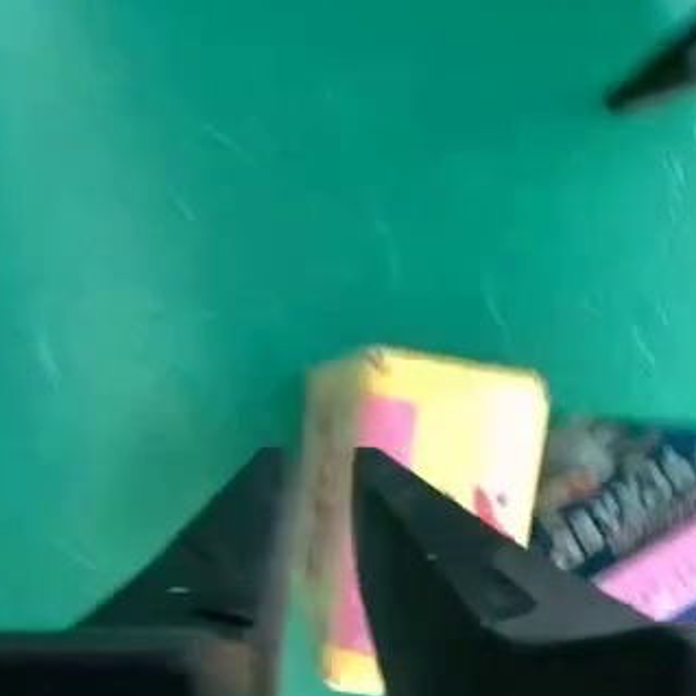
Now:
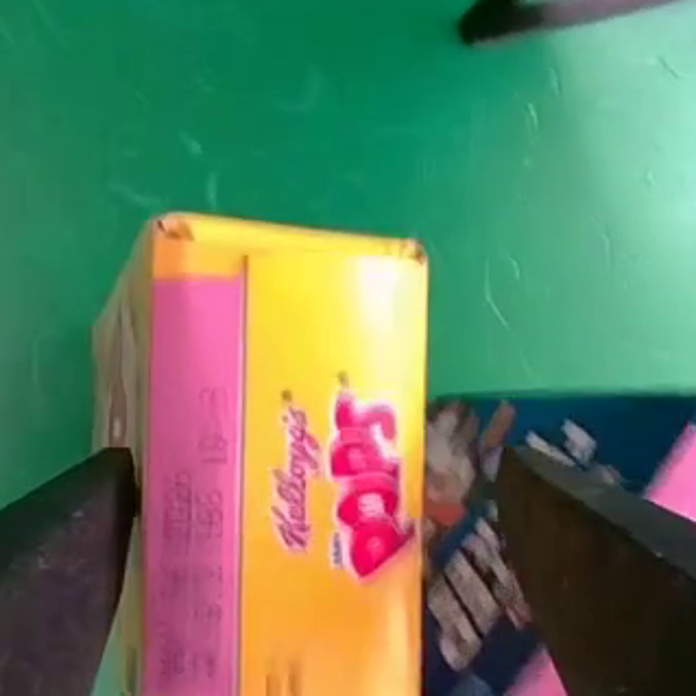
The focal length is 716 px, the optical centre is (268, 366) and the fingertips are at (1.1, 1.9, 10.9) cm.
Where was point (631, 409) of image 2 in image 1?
out of view
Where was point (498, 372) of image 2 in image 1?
[646, 399]
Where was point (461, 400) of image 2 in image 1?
[614, 420]
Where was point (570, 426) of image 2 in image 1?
out of view
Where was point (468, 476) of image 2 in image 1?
[610, 470]
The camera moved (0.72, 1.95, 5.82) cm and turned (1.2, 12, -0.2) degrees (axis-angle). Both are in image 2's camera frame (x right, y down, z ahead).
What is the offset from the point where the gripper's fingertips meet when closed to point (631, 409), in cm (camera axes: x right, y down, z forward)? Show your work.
In image 1: out of view, so can't triangulate
Depth ≈ 13.7 cm
Right of the camera = (x - centre x) * depth / focal length = (631 - 268) * 13.7 / 716 = 6.9 cm
Down from the camera = (y - centre y) * depth / focal length = (409 - 366) * 13.7 / 716 = 0.8 cm
Offset = (right, down, depth) - fingertips = (6.9, 0.8, 13.7) - (1.1, 1.9, 10.9) = (5.8, -1.1, 2.8) cm
Between the fingers? no
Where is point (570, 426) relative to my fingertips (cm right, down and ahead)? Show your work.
In image 1: out of view, so can't triangulate
Depth ≈ 14.8 cm
Right of the camera = (x - centre x) * depth / focal length = (570 - 268) * 14.8 / 716 = 6.2 cm
Down from the camera = (y - centre y) * depth / focal length = (426 - 366) * 14.8 / 716 = 1.2 cm
Offset = (right, down, depth) - fingertips = (6.2, 1.2, 14.8) - (1.1, 1.9, 10.9) = (5.1, -0.7, 3.9) cm
Between the fingers? no
